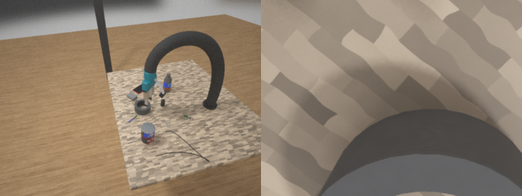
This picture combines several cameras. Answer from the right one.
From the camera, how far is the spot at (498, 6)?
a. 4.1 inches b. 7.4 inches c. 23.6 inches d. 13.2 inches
b
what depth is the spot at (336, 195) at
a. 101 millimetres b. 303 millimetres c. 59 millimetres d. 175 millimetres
d
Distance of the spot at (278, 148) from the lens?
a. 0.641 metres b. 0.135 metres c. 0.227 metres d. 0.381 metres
c
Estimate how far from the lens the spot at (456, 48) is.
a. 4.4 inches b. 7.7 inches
b
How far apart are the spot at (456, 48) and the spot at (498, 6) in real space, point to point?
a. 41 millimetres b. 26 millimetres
b
